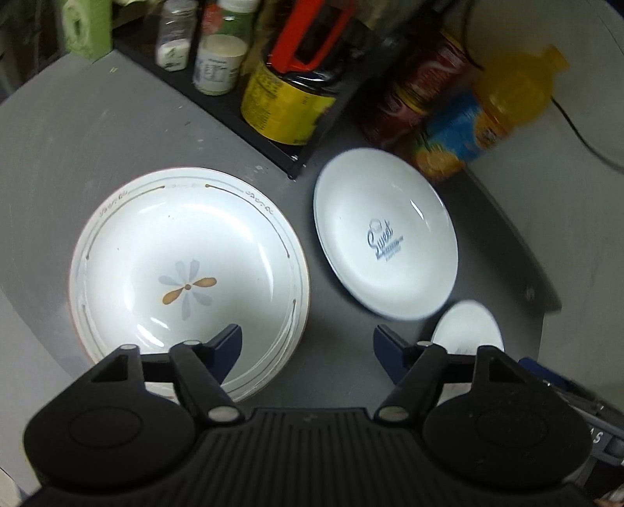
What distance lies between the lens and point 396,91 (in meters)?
0.299

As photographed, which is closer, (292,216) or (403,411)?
(403,411)

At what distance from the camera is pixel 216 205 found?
246 mm

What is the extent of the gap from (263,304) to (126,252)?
12.6 cm

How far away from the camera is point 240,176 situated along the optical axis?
0.282m

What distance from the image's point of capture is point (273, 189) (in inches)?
11.55

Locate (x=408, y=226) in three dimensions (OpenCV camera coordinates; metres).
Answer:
(0.122, -0.044, 0.344)

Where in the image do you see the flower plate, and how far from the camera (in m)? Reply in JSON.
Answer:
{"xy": [187, 281], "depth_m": 0.229}

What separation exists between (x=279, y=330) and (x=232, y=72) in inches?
10.70

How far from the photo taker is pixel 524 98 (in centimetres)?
20.0

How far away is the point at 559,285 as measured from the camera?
16.64 inches

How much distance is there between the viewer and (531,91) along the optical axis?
190mm

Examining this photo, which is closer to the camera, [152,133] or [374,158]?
[152,133]

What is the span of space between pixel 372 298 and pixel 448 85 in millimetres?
264

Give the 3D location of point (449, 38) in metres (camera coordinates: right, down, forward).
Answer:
(0.150, -0.239, 0.215)

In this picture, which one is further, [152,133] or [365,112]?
[365,112]

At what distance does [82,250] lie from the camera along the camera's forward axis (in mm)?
177

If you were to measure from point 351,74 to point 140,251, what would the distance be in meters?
0.219
